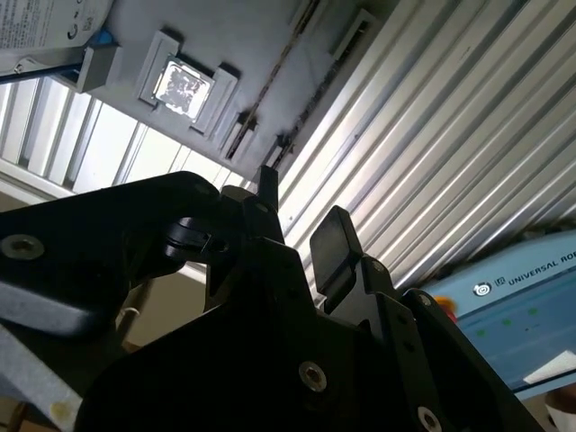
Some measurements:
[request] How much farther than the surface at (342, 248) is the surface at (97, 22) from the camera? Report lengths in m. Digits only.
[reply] 0.110
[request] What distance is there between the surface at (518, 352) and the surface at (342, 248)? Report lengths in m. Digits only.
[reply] 0.390
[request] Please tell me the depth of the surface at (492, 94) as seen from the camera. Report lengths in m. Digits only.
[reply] 0.287
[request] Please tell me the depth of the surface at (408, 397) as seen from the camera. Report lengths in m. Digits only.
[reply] 0.066
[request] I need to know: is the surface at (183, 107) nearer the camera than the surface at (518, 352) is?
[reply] yes
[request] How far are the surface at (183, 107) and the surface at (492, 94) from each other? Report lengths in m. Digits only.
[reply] 0.248
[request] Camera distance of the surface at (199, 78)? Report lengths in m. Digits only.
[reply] 0.264
